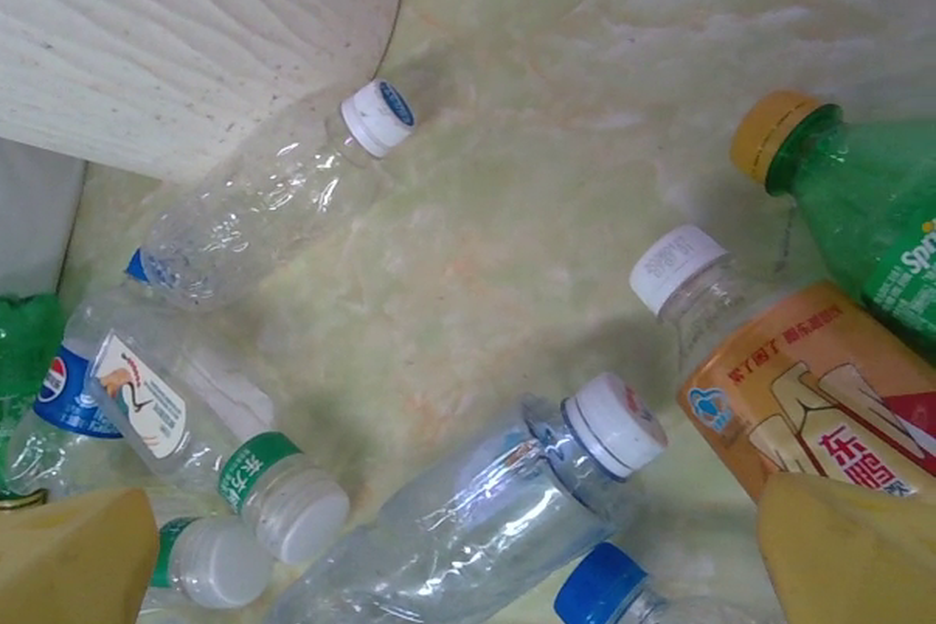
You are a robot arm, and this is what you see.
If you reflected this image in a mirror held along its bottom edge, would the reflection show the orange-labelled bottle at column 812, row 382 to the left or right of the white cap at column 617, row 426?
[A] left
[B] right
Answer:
[B] right
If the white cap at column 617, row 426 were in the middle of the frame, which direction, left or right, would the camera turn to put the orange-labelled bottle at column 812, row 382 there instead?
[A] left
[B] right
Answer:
[B] right
